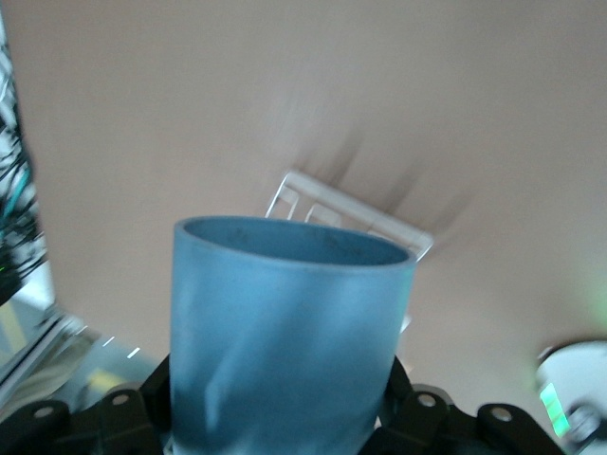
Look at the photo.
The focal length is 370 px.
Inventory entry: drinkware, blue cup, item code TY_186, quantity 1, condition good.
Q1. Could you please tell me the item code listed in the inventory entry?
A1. The item code listed is TY_186.

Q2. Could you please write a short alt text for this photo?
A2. Close-up of a blue cup between black gripper fingers, with a white slatted rack behind it.

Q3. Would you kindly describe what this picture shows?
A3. A blue cup is held up close to the camera between black gripper parts, with a white rack behind it, a plain beige surface in the background, and a tangle of dark and light shapes at the left edge.

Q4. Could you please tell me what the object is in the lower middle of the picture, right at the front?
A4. It is a plain blue cup.

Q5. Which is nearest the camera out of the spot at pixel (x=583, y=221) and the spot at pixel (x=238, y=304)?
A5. Closer: the spot at pixel (x=238, y=304)

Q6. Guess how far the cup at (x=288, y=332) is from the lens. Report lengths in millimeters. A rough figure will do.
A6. I'd say 99 mm.

